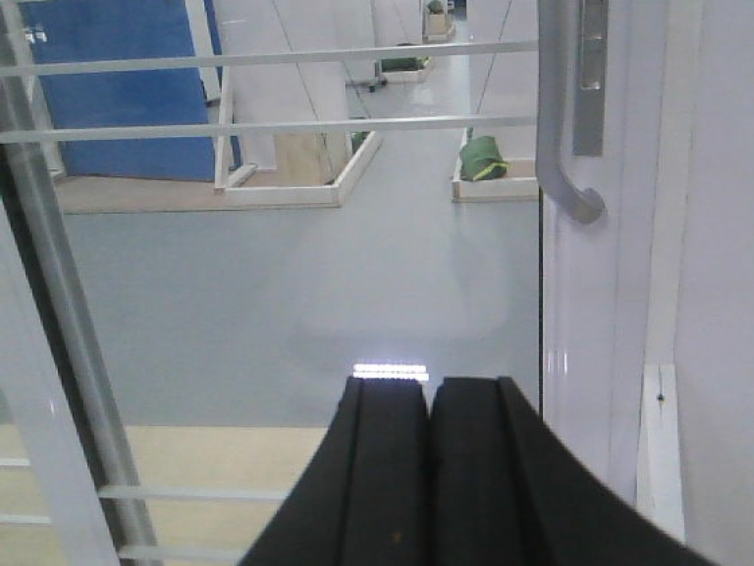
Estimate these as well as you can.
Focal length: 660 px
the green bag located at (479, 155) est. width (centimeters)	4
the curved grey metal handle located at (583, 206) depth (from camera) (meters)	0.63
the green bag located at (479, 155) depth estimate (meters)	0.67
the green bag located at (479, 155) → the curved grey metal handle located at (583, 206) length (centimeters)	12
